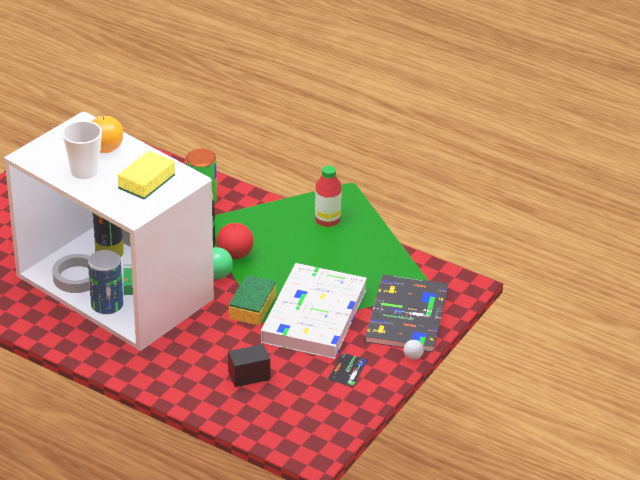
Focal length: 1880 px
Give the 3D distance separating the book at (314, 311) and the ball at (413, 349). Measure in feet. Leave out the unit.
Answer: 0.7
Between the spot at (270, 132) and the cup at (83, 148), how far is it? Measure in feet. Leave out the unit.
Answer: 6.5
What is the distance between the camera and the spot at (77, 239)? Measure in feet. Leave out the unit.
Answer: 13.2
If I'm looking through this camera, how far away is the ball at (413, 349)? Measure in feet. Leave out the unit.
Answer: 12.2
